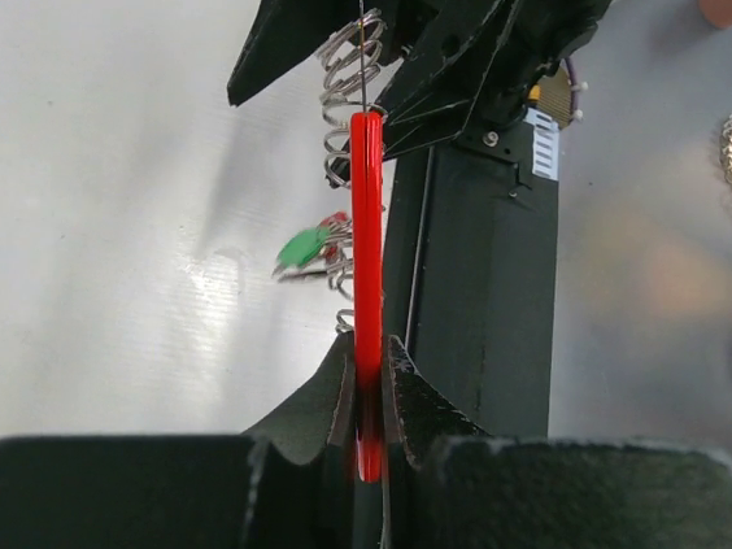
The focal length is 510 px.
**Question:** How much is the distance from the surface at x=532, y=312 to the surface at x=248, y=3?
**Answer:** 35.6cm or so.

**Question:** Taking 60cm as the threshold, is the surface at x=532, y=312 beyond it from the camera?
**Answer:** No.

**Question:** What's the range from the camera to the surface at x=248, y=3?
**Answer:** Estimated at 43.0cm.

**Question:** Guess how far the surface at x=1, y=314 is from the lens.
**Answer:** 31.8cm, roughly.

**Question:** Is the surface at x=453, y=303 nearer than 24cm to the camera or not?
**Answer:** No.

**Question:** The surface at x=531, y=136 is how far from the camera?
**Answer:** The depth is 48.9cm.

